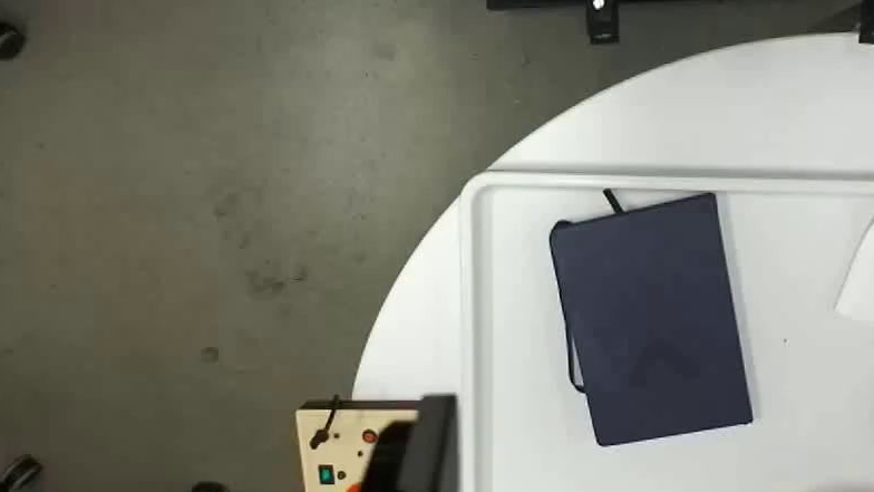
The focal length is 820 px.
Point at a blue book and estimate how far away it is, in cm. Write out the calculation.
Location: (638, 260)
Endpoints: (631, 211), (670, 435)
Size in pixels = √((670 - 631)² + (435 - 211)²) = 227 px
Real size ≈ 21.2 cm
Distance from the camera = focal length · real size / size in pixels = 820 · 21.2 / 227 = 76.6 cm
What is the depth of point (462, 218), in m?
0.74
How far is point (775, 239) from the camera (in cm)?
72.1
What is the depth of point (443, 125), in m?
1.48
